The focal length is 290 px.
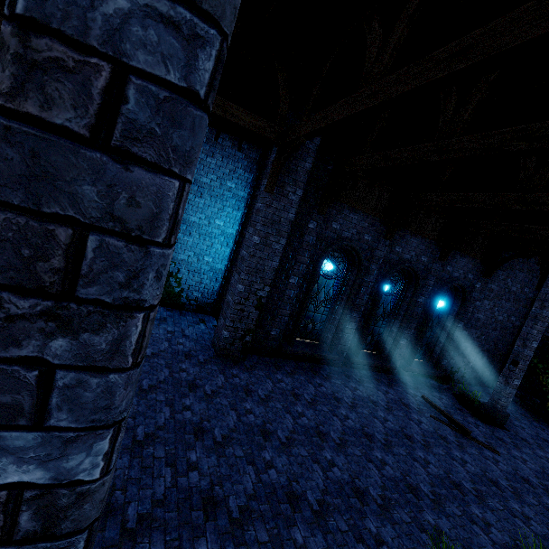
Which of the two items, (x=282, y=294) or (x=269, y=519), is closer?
(x=269, y=519)

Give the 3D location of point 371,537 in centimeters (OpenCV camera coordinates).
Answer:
(162, 441, 495)

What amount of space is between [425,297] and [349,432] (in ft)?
23.2

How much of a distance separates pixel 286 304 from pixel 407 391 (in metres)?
6.19

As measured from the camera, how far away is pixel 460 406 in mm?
11851

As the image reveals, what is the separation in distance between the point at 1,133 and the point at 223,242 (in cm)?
1124

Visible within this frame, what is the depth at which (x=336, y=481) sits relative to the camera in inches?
231

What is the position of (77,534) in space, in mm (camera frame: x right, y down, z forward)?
(-665, 875, 981)

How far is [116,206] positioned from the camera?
2.50 ft

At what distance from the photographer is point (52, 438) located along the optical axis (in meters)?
0.86

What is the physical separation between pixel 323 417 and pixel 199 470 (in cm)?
389

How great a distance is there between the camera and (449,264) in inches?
485

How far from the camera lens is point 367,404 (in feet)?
31.0

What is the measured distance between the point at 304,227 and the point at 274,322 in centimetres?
341

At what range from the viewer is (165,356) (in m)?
8.18

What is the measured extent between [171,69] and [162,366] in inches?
315

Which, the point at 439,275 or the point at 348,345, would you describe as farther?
the point at 439,275

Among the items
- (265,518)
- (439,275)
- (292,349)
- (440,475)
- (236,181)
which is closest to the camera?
(265,518)

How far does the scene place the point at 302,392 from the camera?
8772mm

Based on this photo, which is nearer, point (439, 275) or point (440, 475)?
point (440, 475)

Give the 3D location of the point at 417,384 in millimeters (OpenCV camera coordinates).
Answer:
(6190, 4740, 12702)

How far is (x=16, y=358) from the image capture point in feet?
2.53

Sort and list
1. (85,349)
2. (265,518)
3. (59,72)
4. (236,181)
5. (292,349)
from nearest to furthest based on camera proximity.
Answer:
(59,72) → (85,349) → (265,518) → (292,349) → (236,181)
